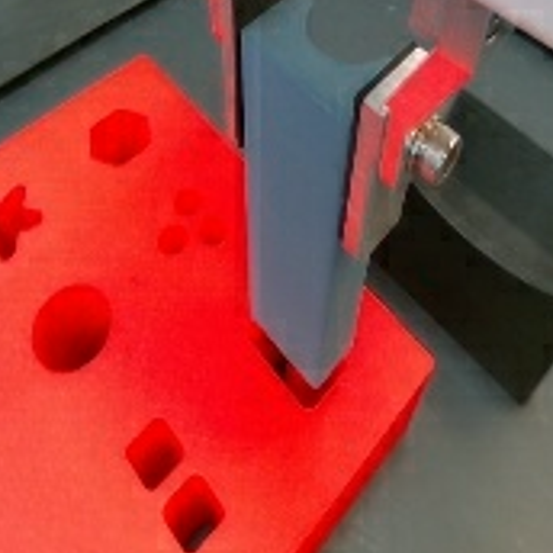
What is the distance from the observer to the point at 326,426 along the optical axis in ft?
0.69

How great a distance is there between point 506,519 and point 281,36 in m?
0.21

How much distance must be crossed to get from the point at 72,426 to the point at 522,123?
34.1 cm

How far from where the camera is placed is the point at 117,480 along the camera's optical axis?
0.647 feet

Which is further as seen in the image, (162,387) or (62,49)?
(62,49)

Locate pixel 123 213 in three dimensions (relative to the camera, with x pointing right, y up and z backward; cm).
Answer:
(-7.9, 2.4, -25.9)

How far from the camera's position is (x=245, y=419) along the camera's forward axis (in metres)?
0.21

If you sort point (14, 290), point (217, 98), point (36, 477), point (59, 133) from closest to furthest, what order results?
point (36, 477) < point (14, 290) < point (59, 133) < point (217, 98)

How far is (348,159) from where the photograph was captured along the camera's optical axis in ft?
0.39

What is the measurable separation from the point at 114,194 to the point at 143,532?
5.25 inches

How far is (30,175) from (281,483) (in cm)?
18.3

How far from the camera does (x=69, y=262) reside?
0.24 meters

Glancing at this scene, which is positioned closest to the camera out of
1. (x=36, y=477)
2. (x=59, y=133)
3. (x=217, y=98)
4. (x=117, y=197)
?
(x=36, y=477)

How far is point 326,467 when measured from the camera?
202mm

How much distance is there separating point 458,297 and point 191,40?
10.32 inches

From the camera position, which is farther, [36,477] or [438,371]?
[438,371]

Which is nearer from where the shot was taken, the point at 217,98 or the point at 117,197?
the point at 117,197

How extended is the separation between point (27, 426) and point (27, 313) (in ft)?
0.14

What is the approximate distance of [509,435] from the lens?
262 millimetres

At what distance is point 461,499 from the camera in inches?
9.70

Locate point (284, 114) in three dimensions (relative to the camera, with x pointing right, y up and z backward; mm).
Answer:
(2, 31, -128)

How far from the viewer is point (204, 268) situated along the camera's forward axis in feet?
0.80

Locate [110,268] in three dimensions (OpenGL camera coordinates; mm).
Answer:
(-80, 3, -243)
